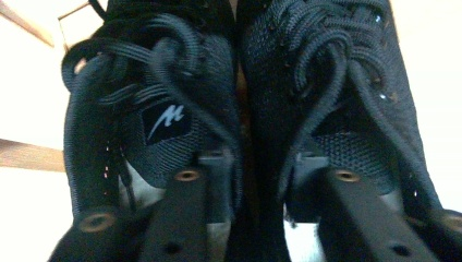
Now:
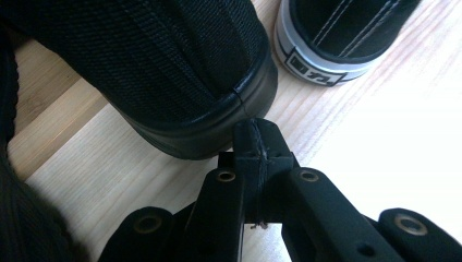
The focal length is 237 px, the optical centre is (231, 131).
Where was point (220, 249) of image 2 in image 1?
on the gripper
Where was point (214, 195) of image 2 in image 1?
on the gripper
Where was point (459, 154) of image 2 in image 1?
out of view
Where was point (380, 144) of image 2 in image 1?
out of view
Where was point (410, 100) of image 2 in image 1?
out of view
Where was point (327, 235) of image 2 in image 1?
on the gripper
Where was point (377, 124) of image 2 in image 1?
out of view
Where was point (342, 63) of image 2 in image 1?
out of view
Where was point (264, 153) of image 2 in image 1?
on the gripper
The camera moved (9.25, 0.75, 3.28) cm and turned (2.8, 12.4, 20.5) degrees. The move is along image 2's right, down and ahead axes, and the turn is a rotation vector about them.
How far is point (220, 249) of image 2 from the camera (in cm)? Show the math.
In image 1: it moves with the camera, so can't triangulate
Estimated depth ≈ 4.9 cm
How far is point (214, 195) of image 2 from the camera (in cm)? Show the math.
In image 1: it moves with the camera, so can't triangulate
Estimated depth ≈ 6.6 cm
